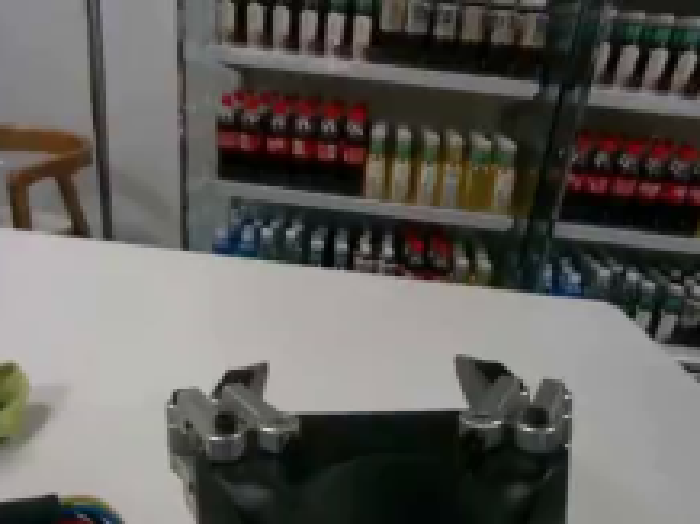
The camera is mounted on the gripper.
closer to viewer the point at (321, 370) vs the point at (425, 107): The point at (321, 370).
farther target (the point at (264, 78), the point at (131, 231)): The point at (131, 231).
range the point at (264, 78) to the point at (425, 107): 0.55 m.
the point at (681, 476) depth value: 0.35 m.
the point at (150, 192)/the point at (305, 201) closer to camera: The point at (305, 201).
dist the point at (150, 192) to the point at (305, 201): 0.98 m.
